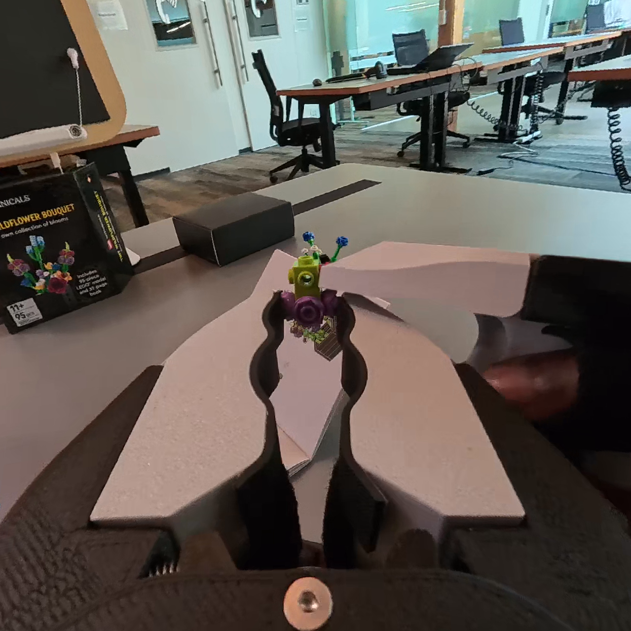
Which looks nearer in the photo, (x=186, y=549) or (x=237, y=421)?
(x=186, y=549)

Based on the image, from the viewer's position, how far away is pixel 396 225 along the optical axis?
55.2 cm

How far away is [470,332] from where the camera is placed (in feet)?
1.083

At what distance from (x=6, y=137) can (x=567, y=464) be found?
0.566 m

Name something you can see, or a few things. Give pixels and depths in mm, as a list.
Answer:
- black fingerless glove (621, 395): 97 mm
- single silver screw (307, 609): 52 mm

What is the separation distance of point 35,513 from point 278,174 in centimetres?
412.2

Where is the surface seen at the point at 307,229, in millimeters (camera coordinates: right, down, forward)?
(-12, -121, 580)

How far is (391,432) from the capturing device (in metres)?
0.076

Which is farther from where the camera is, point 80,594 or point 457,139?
point 457,139

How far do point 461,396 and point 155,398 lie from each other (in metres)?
0.064

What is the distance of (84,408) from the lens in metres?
0.300

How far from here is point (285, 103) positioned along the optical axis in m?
3.647

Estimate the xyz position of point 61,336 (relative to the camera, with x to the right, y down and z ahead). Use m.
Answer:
(-0.248, 0.020, 0.395)

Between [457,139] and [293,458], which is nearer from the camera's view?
[293,458]

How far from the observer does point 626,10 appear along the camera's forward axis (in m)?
4.286

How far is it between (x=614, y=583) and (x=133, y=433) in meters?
0.079

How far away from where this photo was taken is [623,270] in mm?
86

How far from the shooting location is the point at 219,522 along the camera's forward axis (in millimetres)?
65
